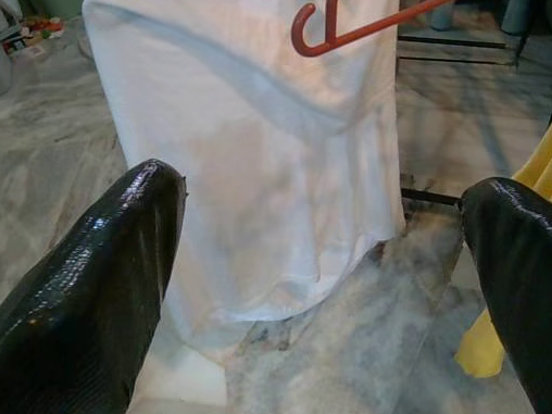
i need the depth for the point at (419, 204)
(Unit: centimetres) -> about 102.8 cm
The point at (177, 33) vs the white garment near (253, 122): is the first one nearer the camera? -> yes
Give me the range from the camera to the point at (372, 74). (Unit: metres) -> about 0.558 m
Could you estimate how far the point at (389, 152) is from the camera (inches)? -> about 27.5 in
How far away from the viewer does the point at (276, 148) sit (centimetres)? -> about 54.5 cm
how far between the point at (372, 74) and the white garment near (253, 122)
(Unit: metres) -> about 0.174 m
